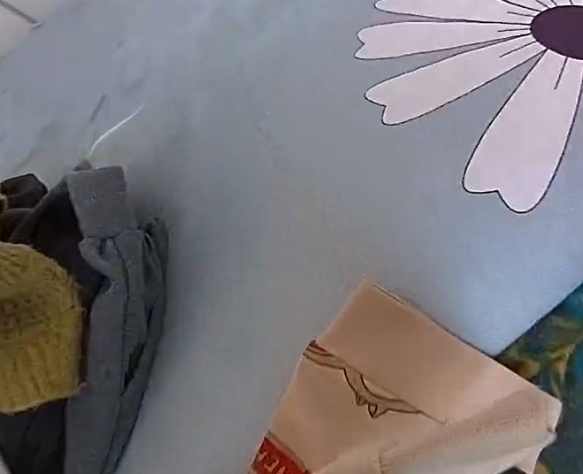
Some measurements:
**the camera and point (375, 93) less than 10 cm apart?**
no

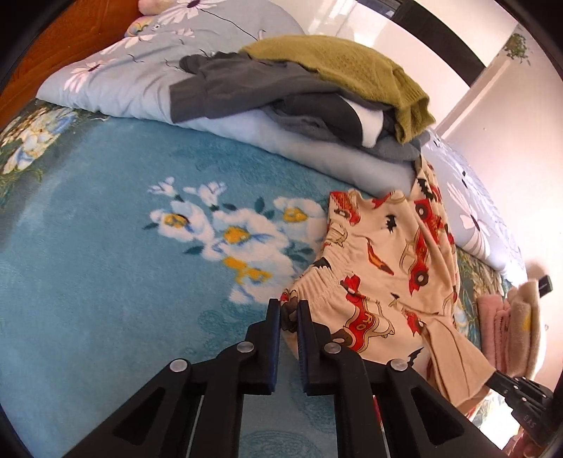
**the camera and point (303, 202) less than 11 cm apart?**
no

